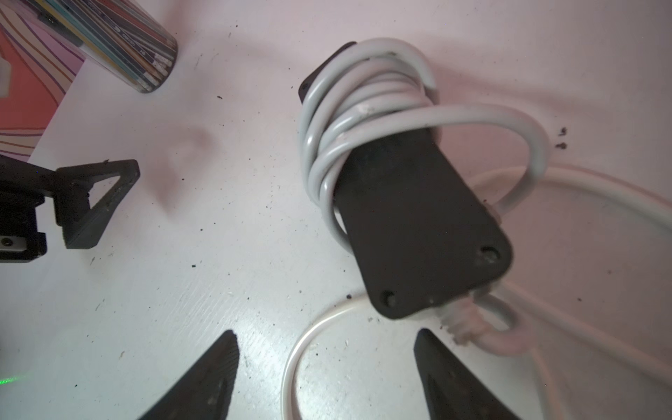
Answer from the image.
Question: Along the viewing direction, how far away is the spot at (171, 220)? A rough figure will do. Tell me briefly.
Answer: 25 cm, roughly.

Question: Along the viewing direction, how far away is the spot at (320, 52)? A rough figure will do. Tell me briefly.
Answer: 22 cm, roughly.

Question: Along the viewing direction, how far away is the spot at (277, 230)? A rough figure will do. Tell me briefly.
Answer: 19 cm, roughly.

